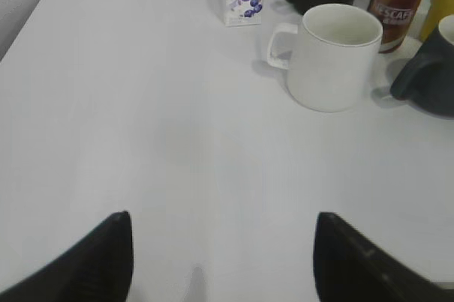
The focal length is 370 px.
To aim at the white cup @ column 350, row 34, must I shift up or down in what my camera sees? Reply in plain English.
Direction: up.
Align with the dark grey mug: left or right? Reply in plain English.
Looks like right.
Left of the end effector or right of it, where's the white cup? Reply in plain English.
I'd say right.
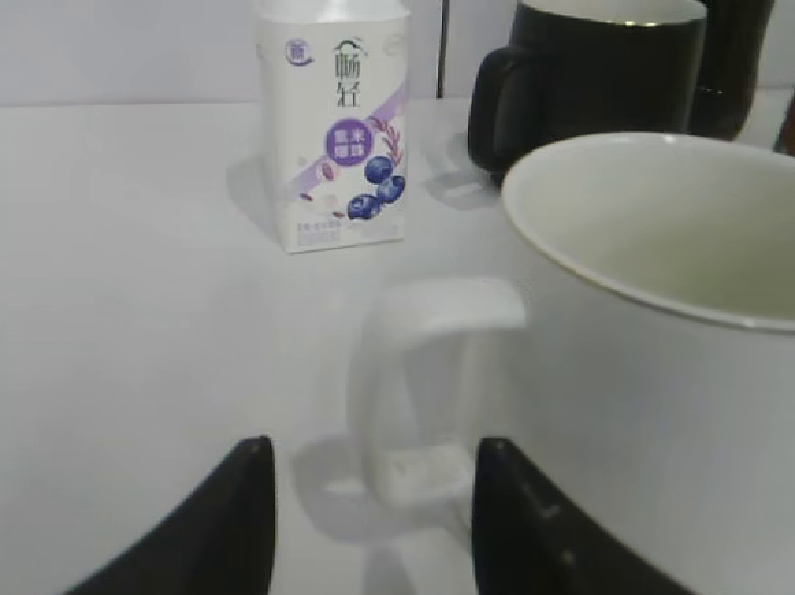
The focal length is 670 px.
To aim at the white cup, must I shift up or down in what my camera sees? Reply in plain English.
Direction: up.
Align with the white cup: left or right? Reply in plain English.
Looks like right.
